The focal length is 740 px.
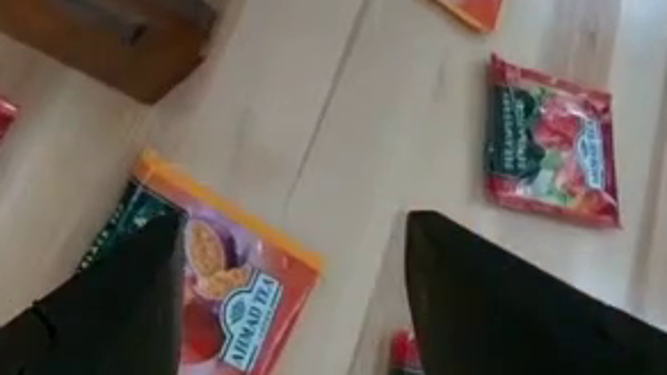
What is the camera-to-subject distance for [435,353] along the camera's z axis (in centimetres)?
9.9

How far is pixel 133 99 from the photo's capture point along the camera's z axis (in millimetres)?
244

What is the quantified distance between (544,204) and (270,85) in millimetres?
131

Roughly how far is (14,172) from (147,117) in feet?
0.157

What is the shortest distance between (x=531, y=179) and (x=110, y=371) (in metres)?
0.279

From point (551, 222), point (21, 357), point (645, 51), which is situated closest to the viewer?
point (21, 357)

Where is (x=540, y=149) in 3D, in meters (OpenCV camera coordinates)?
(0.087, -0.017, 0.330)

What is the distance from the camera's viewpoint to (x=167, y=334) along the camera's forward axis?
0.299ft

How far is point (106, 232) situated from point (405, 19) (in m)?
0.158

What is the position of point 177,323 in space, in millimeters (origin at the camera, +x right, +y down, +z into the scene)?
(-21, 18, 99)

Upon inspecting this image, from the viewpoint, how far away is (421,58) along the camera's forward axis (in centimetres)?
31.4

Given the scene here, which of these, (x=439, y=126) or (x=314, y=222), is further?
(x=439, y=126)

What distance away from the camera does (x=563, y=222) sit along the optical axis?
1.108 ft

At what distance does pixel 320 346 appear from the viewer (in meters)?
0.265

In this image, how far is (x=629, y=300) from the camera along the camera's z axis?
1.148 ft

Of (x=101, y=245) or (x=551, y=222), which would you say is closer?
(x=101, y=245)

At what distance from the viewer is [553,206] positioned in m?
0.330

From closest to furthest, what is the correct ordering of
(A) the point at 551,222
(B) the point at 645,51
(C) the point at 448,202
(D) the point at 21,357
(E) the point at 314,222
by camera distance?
(D) the point at 21,357
(E) the point at 314,222
(C) the point at 448,202
(A) the point at 551,222
(B) the point at 645,51

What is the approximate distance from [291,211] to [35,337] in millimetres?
201

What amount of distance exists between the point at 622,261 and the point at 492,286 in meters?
0.291

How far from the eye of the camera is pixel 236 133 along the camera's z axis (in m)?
0.262

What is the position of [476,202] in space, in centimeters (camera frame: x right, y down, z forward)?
(5.7, 0.5, 31.5)

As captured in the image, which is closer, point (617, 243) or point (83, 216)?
point (83, 216)
